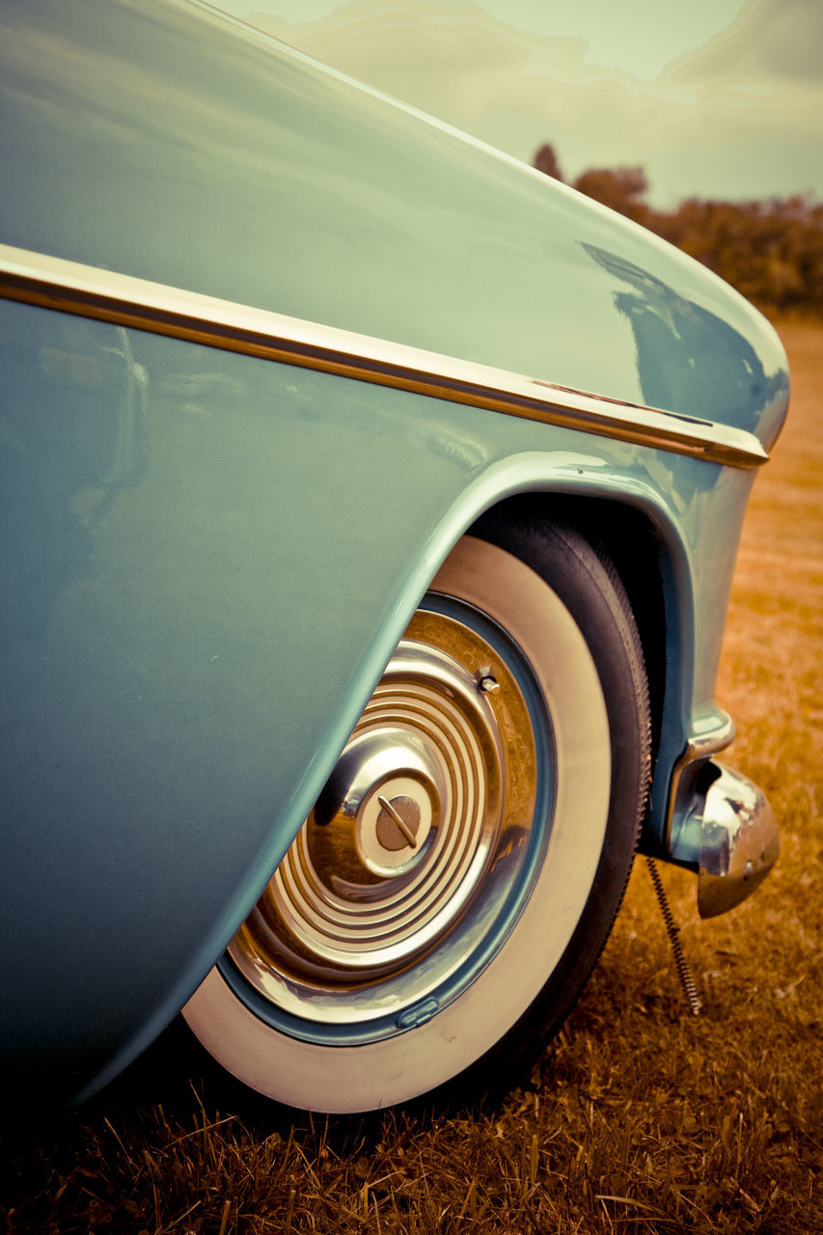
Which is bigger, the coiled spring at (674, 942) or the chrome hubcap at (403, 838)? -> the chrome hubcap
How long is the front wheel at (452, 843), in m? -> about 0.61 metres
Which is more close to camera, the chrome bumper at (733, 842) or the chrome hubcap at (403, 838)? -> the chrome hubcap
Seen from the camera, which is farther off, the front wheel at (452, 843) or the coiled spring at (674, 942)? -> the coiled spring
